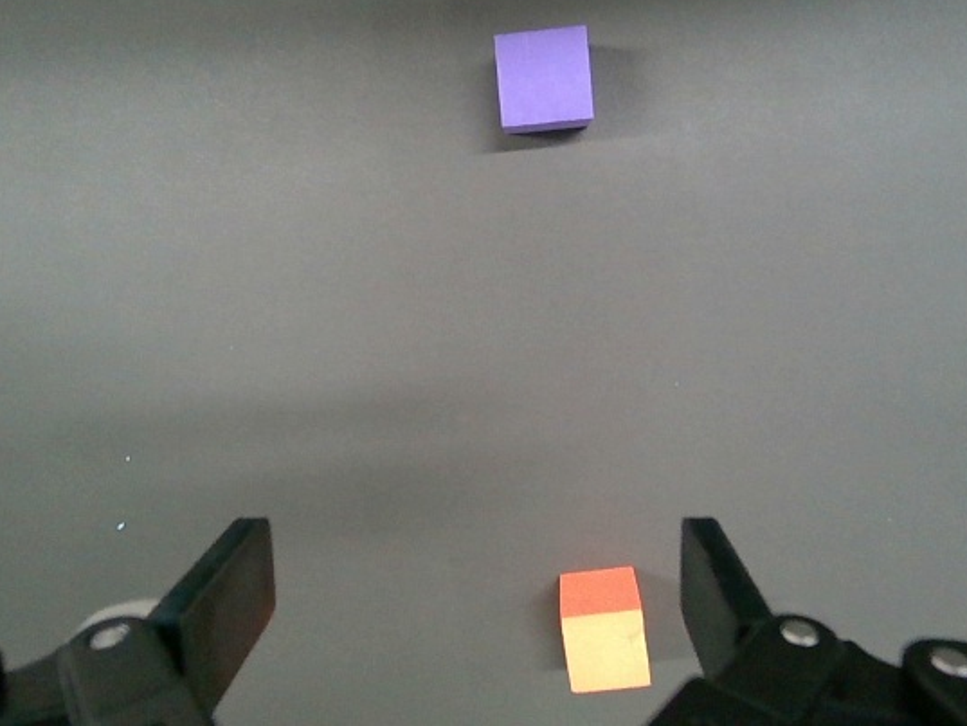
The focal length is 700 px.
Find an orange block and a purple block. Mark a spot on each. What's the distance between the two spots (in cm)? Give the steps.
Orange block: pixel (600, 627), depth: about 52.1 cm
Purple block: pixel (544, 78), depth: about 46.4 cm
Offset in the image plane: about 39.7 cm
Depth offset = 52.1 - 46.4 = 5.7 cm
Distance = sqrt(offset in the image plane^2 + depth offset^2) = sqrt(39.7^2 + 5.7^2) = 40.1 cm
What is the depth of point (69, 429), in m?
0.580
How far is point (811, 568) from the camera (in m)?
0.558
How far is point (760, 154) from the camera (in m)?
0.514
